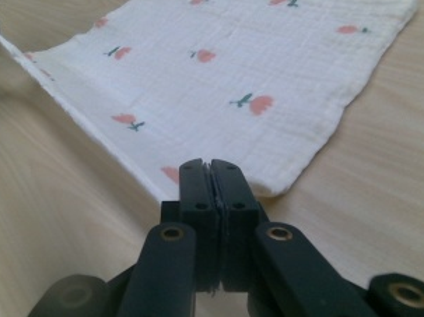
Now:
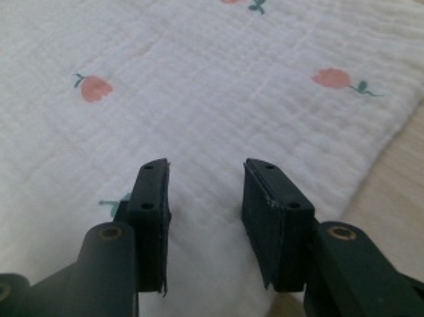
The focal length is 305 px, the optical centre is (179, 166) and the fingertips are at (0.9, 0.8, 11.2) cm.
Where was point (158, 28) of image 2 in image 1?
[233, 23]
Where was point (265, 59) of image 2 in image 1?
[304, 28]
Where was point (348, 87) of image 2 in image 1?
[356, 32]
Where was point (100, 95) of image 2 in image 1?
[209, 58]
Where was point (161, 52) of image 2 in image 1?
[240, 33]
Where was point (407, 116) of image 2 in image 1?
[393, 39]
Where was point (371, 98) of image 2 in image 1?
[370, 33]
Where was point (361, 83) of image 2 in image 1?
[364, 28]
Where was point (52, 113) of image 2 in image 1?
[181, 71]
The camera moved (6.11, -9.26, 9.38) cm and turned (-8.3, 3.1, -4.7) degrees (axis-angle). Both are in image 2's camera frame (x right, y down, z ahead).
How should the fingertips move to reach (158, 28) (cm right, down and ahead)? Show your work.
In image 1: (233, 23)
Lens distortion: small
Corrected for the turn = (233, 23) rotated by (8.3, -3.1, 4.7) degrees = (234, -29)
Disparity in x = 234 - 158 = 76 px
Pixels from centre = 234 - 179 = 55 px
Depth = (focal length * move right - pixels from centre * move ahead) / disparity = (305 * 6.11 - 55 * 9.38) / 76 = (1863.55 - 515.9) / 76 = 1347.65 / 76 = 17.7 cm
Right of the camera = (x - centre x) * depth / focal length = (158 - 179) * 17.7 / 305 = -1.2 cm
Down from the camera = (y - centre y) * depth / focal length = (28 - 166) * 17.7 / 305 = -8.0 cm
Offset = (right, down, depth) - fingertips = (-1.2, -8.0, 17.7) - (0.9, 0.8, 11.2) = (-2.1, -8.8, 6.5) cm
Would the fingertips close on that exact spot? no
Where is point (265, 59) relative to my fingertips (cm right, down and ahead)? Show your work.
In image 1: (304, 28)
Lens distortion: small
Corrected for the turn = (304, 28) rotated by (8.3, -3.1, 4.7) degrees = (307, -14)
Disparity in y = -14 - 59 = -73 px
Pixels from centre = -14 - 166 = -180 px
Depth = (focal length * move down - pixels from centre * move ahead) / disparity = (305 * (-9.26) - (-180) * 9.38) / (-73) = (-2824.3 - (-1688.4)) / (-73) = -1135.9 / (-73) = 15.6 cm
Right of the camera = (x - centre x) * depth / focal length = (265 - 179) * 15.6 / 305 = 4.4 cm
Down from the camera = (y - centre y) * depth / focal length = (59 - 166) * 15.6 / 305 = -5.5 cm
Offset = (right, down, depth) - fingertips = (4.4, -5.5, 15.6) - (0.9, 0.8, 11.2) = (3.5, -6.3, 4.4) cm
Would the fingertips close on that exact spot? no
